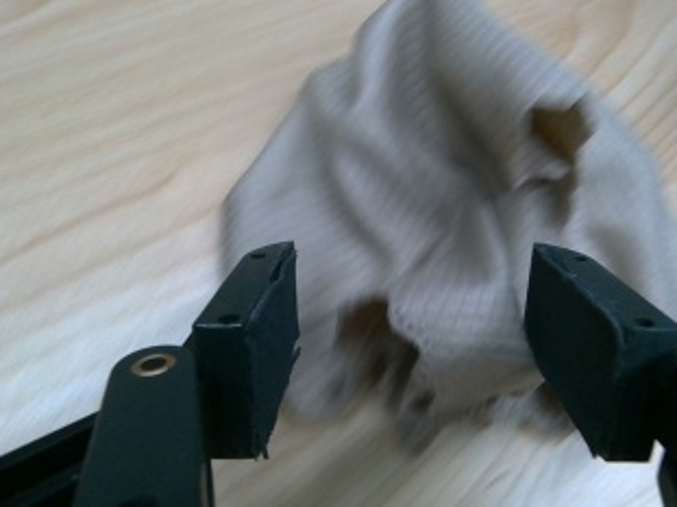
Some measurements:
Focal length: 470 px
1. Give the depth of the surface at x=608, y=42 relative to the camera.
0.194 m
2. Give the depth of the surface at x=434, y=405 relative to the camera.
0.111 m
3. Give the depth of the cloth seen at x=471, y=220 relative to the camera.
0.111 m
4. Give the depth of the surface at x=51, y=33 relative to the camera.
0.161 m
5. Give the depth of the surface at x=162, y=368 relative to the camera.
0.066 m
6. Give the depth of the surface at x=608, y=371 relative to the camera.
0.067 m
